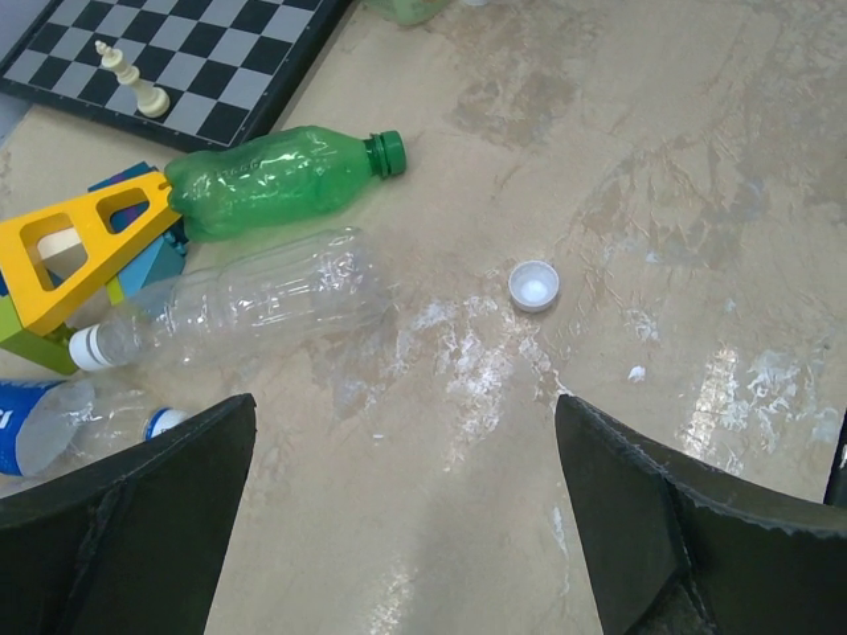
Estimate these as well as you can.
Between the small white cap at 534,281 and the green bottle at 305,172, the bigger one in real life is the green bottle.
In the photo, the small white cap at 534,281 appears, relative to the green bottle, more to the right.
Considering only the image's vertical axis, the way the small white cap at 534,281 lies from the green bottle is down.
